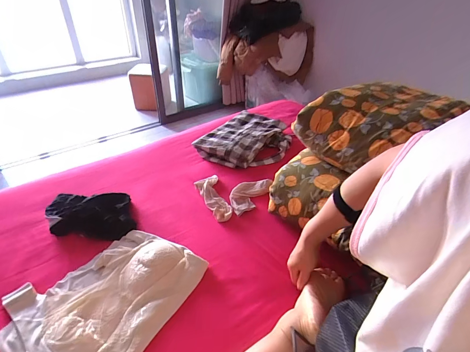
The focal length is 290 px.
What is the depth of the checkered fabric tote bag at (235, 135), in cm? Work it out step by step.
Endpoints: (192, 143), (291, 143)
Actual span ≈ 34.7 cm
Span in pixels = 291 - 192 = 99 px
Distance = focal length × actual span / span in pixels = 290 × 34.7 / 99 = 101.6 cm
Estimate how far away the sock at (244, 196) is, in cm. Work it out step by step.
Endpoints: (230, 203), (272, 182)
Actual span ≈ 12.9 cm
Span in pixels = √((272 - 230)² + (203 - 182)²) = 47 px
Distance = focal length × actual span / span in pixels = 290 × 12.9 / 47 = 79.6 cm
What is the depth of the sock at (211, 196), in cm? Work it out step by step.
Endpoints: (205, 178), (224, 222)
Actual span ≈ 13.0 cm
Span in pixels = √((224 - 205)² + (222 - 178)²) = 48 px
Distance = focal length × actual span / span in pixels = 290 × 13.0 / 48 = 78.5 cm
